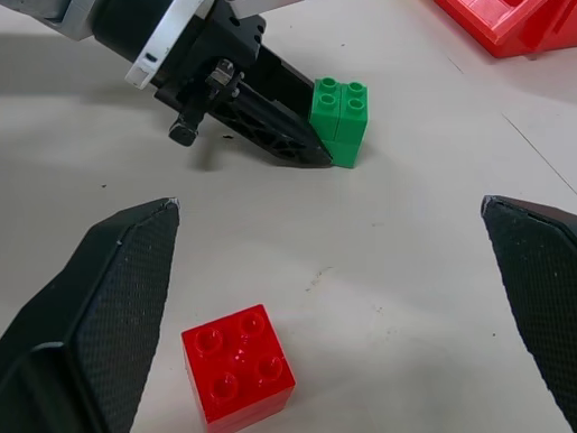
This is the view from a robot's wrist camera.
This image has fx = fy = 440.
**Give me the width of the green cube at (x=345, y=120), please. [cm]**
2.9 cm

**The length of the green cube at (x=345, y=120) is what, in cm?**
4.4 cm

